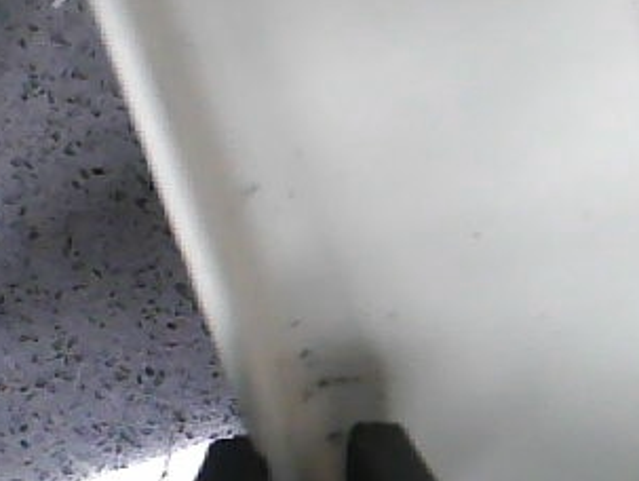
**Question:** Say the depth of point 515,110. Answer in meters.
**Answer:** 0.129 meters

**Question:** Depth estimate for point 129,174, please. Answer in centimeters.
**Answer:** 24.5 centimeters

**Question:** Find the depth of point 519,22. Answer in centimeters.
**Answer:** 12.8 centimeters

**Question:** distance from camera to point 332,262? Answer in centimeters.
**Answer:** 12.9 centimeters

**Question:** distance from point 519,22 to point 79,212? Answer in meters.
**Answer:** 0.144 meters

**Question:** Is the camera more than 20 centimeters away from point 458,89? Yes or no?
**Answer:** no

